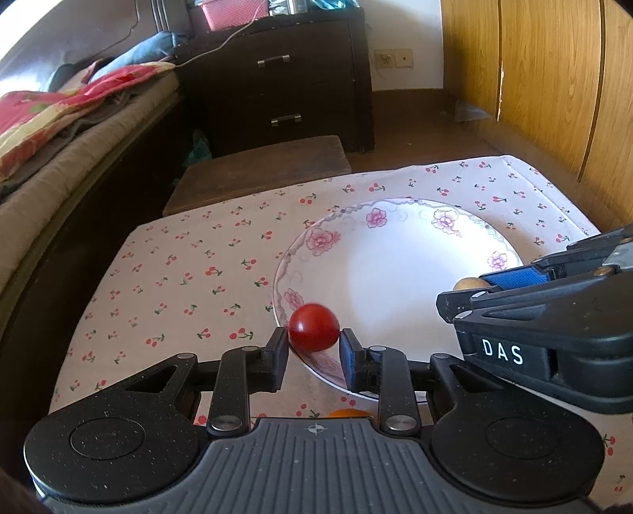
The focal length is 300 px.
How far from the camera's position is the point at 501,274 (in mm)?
146

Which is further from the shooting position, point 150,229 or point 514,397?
point 150,229

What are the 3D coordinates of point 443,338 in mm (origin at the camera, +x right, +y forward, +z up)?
(85, 182, -47)

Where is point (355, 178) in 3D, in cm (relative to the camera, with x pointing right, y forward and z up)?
(4.7, 34.5, 10.8)

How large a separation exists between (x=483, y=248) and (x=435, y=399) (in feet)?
0.555

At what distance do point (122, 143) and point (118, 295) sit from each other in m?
0.343

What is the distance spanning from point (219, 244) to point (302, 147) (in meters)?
0.233

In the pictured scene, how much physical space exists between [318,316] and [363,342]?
62 mm

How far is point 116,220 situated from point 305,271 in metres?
0.362

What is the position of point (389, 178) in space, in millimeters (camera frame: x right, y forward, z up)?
(88, 336, 106)

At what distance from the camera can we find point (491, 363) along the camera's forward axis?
0.257 feet

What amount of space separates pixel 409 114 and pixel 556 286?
4.331 ft

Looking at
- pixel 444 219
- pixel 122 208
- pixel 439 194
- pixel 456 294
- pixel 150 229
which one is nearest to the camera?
pixel 456 294

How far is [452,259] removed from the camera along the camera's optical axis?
226mm

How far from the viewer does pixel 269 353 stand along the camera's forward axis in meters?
0.111

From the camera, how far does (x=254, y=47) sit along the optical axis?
0.640 meters

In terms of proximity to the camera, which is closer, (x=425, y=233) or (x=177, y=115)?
(x=425, y=233)

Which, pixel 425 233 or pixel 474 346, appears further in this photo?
pixel 425 233

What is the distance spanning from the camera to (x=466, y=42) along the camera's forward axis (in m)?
0.763

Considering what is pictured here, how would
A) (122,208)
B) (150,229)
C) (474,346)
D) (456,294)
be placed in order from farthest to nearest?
(122,208) > (150,229) > (456,294) > (474,346)

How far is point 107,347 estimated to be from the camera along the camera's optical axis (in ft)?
0.708

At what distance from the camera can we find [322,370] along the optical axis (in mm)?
149

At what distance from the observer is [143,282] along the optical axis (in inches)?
10.89
